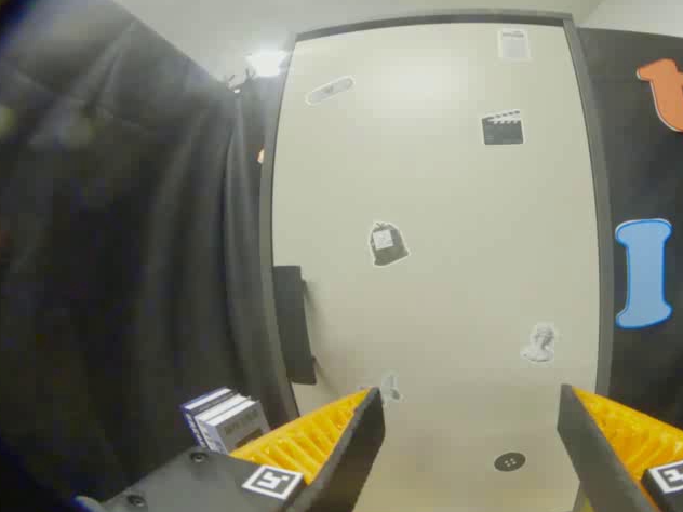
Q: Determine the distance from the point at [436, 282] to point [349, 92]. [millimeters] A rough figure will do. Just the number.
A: 270
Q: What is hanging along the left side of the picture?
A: A black curtain
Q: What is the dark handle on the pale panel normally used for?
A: It is gripped to pull the panel open or push it closed.
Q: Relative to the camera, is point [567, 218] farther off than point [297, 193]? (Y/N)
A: N.
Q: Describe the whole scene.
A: A large pale panel with a dark grey frame and a dark handle fills the middle of the view, dotted with grey stickers such as a clapperboard, a sack and a button. Black fabric hangs on both sides, with orange and blue letter-like shapes on the right and some books at the lower left. Two gripper fingers with yellow ribbed pads reach in from the bottom.
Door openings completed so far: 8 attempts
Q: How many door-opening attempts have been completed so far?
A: 8 attempts
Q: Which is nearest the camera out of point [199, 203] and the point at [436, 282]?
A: point at [436, 282]
